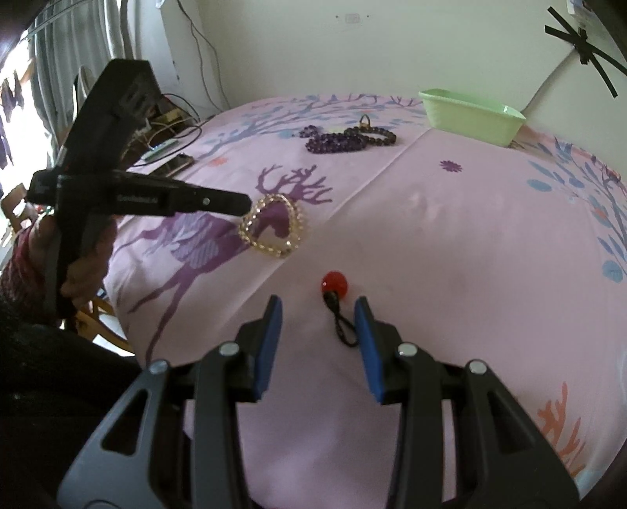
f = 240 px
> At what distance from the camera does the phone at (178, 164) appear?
In this image, the depth of the phone at (178, 164) is roughly 329 millimetres.
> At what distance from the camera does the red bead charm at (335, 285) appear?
In this image, the depth of the red bead charm at (335, 285) is roughly 132 millimetres.
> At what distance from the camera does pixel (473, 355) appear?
In this image, the depth of pixel (473, 355) is roughly 96 millimetres.
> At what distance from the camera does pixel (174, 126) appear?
In this image, the depth of pixel (174, 126) is roughly 663 millimetres.
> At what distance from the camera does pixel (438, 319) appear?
In this image, the depth of pixel (438, 319) is roughly 114 millimetres.
